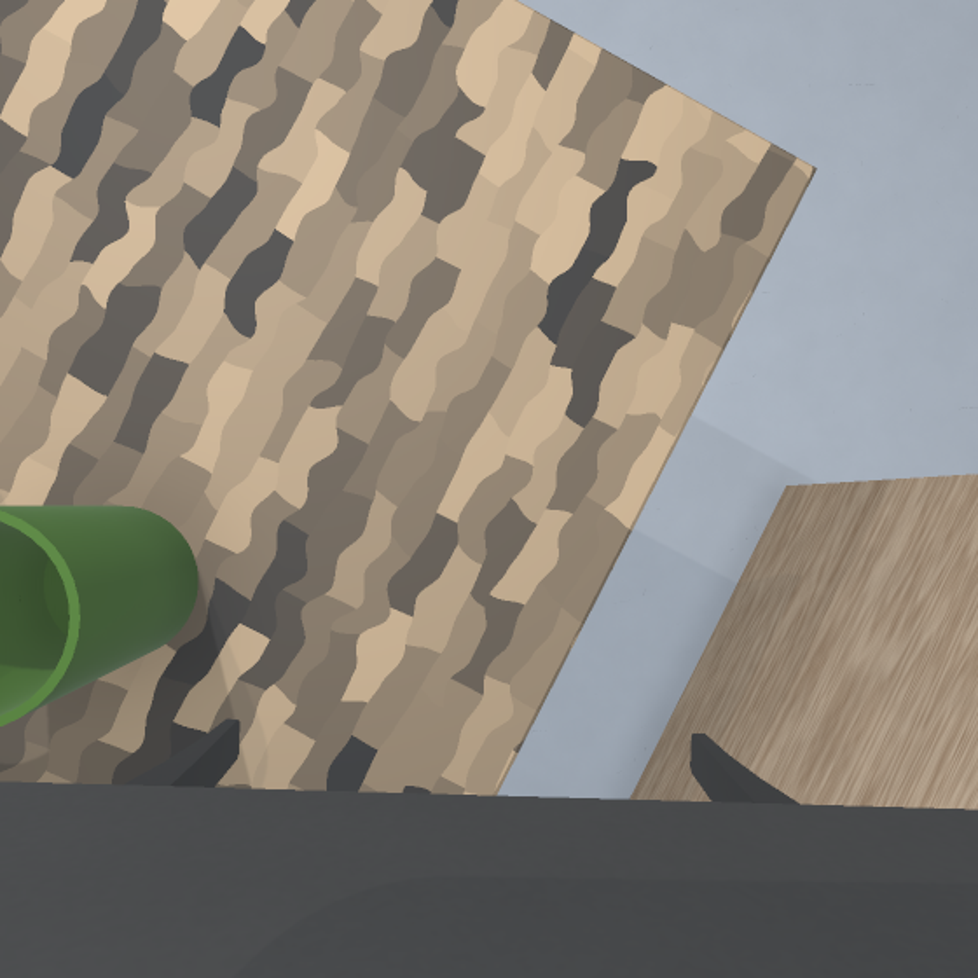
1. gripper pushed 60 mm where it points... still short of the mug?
Yep.
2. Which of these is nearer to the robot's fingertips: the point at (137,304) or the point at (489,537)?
The point at (489,537).
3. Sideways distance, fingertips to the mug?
Left: 117 mm.
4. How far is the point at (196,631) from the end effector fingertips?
Approx. 220 mm.
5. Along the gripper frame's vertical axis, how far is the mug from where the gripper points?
Up: 17 mm.
